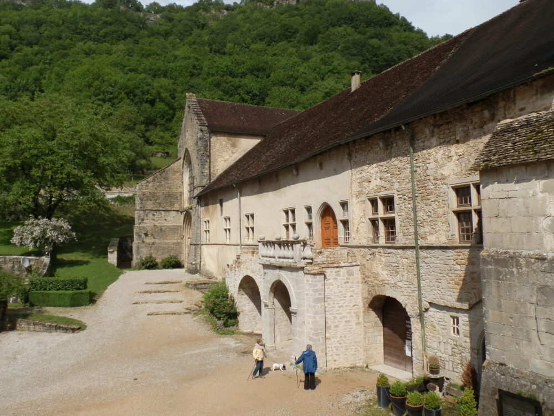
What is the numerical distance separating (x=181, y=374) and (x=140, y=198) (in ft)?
76.1

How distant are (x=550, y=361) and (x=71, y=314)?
19338mm

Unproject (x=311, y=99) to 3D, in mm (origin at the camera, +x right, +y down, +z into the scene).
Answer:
(4612, -14660, 56812)

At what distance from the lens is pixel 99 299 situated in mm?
22391

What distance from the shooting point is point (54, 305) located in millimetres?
20922

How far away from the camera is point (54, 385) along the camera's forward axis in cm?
1227

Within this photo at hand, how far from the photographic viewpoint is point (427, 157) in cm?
1106

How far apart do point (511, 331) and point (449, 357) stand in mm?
3145

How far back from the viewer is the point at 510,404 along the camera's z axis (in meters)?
7.48

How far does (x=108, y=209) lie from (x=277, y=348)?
29544mm

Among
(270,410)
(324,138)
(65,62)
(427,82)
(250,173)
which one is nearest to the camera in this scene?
(270,410)

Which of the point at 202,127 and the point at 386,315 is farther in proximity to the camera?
the point at 202,127

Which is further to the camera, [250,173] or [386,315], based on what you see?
[250,173]

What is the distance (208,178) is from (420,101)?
19.1 m

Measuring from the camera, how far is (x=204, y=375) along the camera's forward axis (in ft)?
42.1

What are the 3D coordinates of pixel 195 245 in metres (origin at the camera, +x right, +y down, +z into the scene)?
(-5.82, 2.66, 29.88)

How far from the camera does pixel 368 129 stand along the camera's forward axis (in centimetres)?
1272

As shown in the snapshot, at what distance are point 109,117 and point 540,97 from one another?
209 feet

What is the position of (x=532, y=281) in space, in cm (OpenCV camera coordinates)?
(441, 127, 726)

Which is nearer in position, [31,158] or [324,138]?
[324,138]

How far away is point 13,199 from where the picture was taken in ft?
85.3

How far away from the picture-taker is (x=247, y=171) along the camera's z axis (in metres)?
22.3

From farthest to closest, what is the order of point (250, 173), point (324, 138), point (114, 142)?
point (114, 142) > point (250, 173) > point (324, 138)
